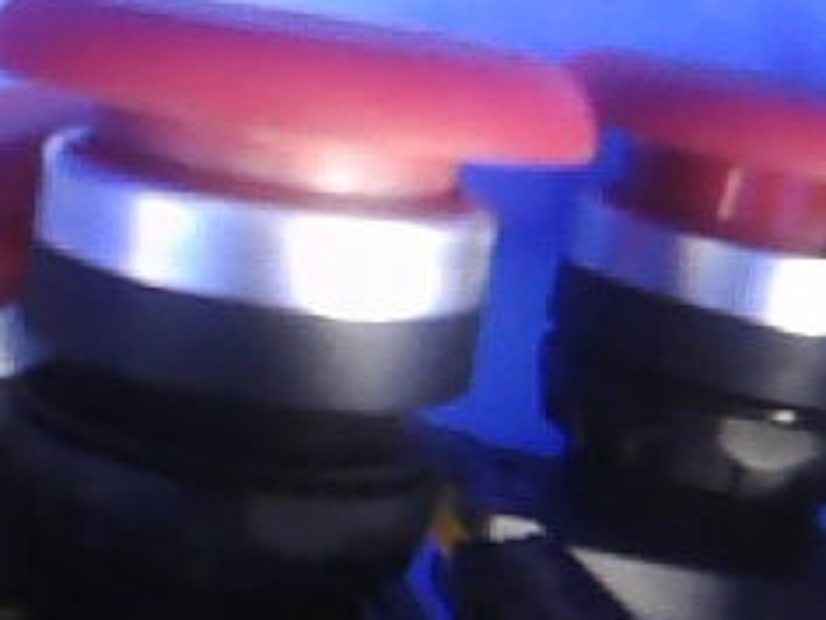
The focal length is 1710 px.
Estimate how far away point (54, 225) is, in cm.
10.6
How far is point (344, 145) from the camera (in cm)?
9.9
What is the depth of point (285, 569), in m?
0.10
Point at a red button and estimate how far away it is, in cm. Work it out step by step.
Location: (740, 159)
Edge pixels: (760, 243), (795, 93)
Span in the image = sqrt((795 - 760)^2 + (243 - 93)^2) = 154 px
Physical span ≈ 1.2 cm
Depth = focal length * physical span / span in the image = 1710 * 1.2 / 154 = 13.3 cm
